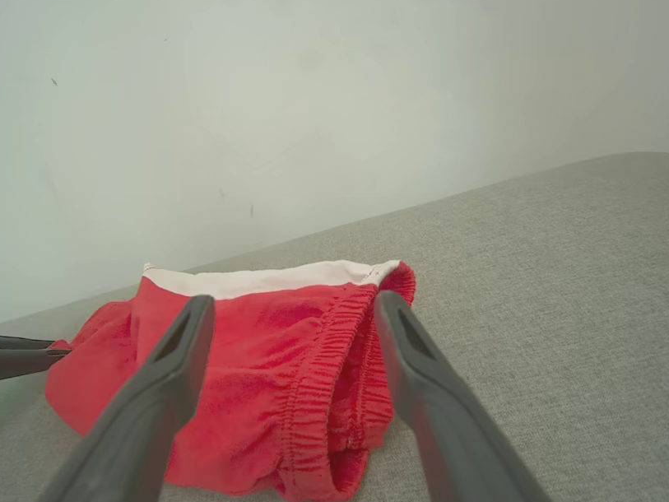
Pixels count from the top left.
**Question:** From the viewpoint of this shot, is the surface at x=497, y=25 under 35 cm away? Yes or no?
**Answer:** no

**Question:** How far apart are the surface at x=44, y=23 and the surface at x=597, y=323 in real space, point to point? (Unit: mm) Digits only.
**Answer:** 681

